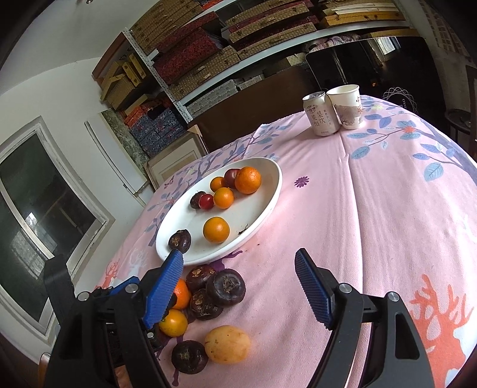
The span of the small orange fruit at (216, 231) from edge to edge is 3.6cm.
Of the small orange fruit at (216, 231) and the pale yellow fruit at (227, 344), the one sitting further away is the small orange fruit.
